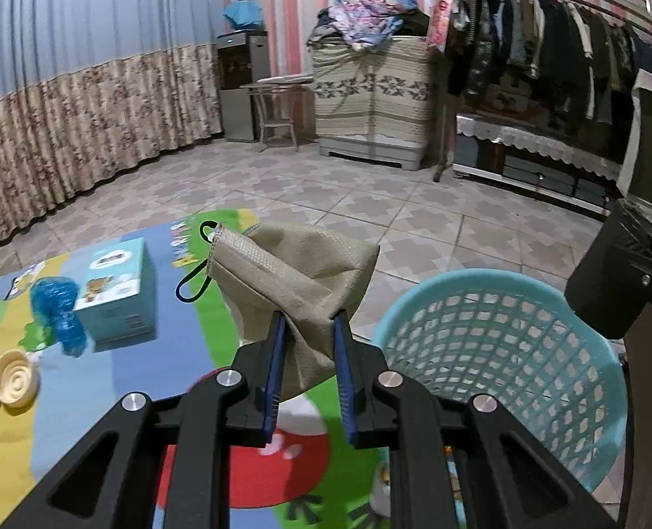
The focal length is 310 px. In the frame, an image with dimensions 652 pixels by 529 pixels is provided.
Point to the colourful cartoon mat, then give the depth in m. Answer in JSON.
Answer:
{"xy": [92, 390], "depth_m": 0.194}

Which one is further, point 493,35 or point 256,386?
point 493,35

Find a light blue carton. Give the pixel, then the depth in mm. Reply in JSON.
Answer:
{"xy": [119, 291], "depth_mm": 233}

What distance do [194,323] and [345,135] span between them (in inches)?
76.32

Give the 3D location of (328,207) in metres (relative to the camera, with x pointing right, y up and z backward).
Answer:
(0.013, 0.274, -1.493)

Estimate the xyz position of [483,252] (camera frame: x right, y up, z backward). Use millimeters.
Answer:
(656, 43, -1182)

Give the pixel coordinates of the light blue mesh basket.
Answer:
(510, 342)

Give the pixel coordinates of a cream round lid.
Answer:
(13, 377)

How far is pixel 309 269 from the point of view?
0.416 feet

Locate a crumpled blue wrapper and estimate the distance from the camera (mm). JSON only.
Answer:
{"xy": [59, 309], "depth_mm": 222}

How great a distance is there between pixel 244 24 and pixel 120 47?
3.494ft

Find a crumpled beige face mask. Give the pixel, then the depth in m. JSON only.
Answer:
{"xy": [303, 266], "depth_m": 0.128}

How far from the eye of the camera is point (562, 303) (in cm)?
25.4

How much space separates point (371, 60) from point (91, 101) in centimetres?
200.7

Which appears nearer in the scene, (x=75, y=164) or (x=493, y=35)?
(x=493, y=35)

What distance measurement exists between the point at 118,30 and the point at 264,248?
8.756 feet

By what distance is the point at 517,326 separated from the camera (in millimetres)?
301

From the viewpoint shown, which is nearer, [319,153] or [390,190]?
[390,190]

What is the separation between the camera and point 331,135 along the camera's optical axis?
6.610 ft

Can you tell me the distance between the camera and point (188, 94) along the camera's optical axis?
2.25 m

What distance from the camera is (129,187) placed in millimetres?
1841

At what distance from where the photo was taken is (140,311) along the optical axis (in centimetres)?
24.2

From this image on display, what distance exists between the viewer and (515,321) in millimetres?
300
